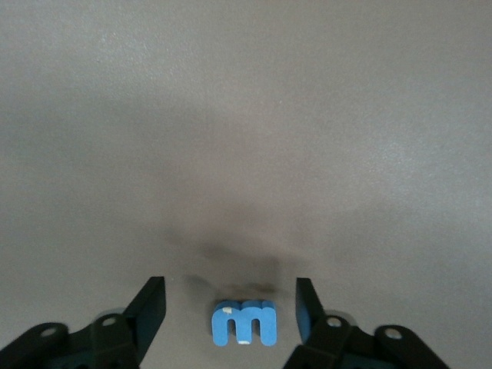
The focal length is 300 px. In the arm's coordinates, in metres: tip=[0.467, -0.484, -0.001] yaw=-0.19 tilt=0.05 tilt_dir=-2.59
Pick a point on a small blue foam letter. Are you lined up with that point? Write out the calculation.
Small blue foam letter: pixel (244, 323)
Going straight down, the gripper lands at: (230, 298)
Offset right in the picture ≈ 0.008 m
Offset up in the picture ≈ -0.012 m
Picture right, in the arm's axes = (cos(yaw), sin(yaw)) = (cos(-0.19), sin(-0.19)) = (0.982, -0.189)
Picture up, in the arm's axes = (-sin(yaw), cos(yaw)) = (0.189, 0.982)
Move = offset right * picture right + offset up * picture up = 0.008 * (0.982, -0.189) + (-0.012) * (0.189, 0.982) = (0.006, -0.013) m
Target = tip + move = (0.467, -0.484) + (0.006, -0.013) = (0.473, -0.497) m
Distance to move = sqrt(0.006^2 + (-0.013)^2) = 0.014 m
Lined up (within 0.02 m)? 0.014 < 0.02, so yes
